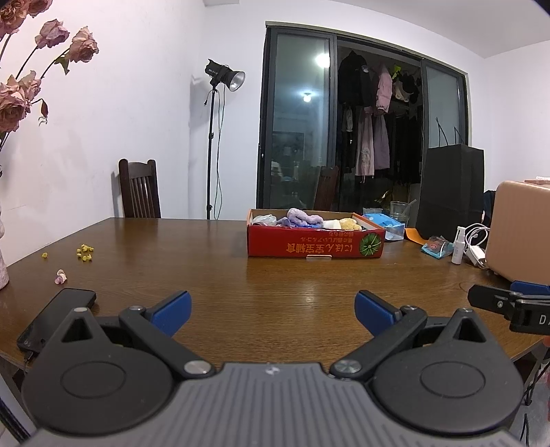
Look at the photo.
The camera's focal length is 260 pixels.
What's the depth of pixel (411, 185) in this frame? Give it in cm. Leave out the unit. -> 333.7
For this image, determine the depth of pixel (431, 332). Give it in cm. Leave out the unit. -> 8.2
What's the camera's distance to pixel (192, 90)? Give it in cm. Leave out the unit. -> 181.8
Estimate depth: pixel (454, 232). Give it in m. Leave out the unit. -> 0.615
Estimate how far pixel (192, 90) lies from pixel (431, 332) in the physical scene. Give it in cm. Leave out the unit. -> 222.7
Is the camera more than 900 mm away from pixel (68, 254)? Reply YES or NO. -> NO
